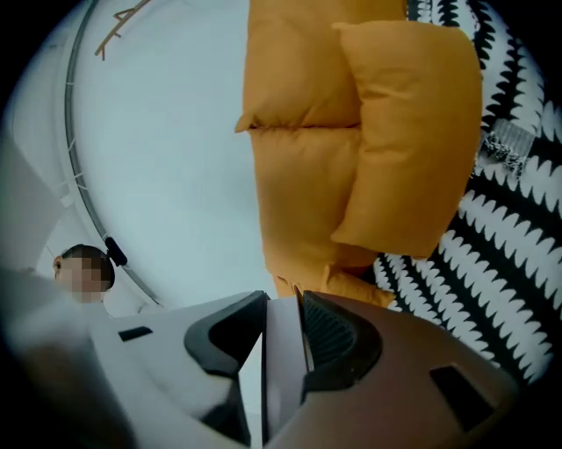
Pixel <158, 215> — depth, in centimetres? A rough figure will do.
63 cm
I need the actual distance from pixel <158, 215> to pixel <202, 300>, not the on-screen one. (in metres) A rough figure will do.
1.06 m
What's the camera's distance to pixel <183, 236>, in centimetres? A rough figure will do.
71 cm
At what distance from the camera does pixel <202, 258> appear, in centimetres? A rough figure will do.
80 cm
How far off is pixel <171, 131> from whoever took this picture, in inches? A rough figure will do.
15 in
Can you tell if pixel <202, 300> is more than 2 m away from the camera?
no
